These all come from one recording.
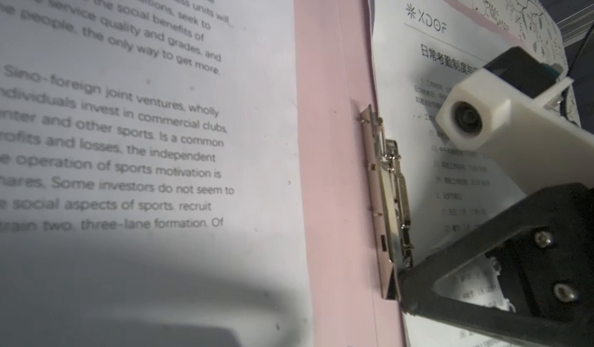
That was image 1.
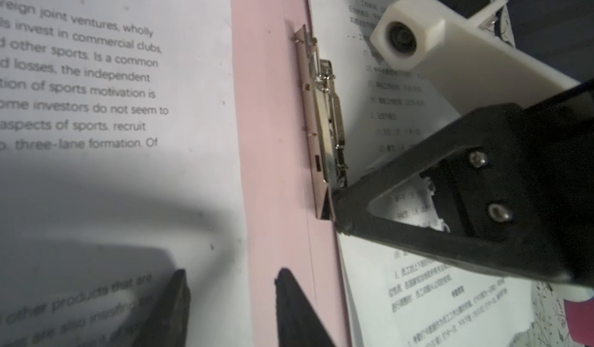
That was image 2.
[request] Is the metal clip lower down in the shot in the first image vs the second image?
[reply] yes
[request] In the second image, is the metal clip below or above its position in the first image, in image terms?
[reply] above
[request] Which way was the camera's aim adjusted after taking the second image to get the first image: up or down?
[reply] up
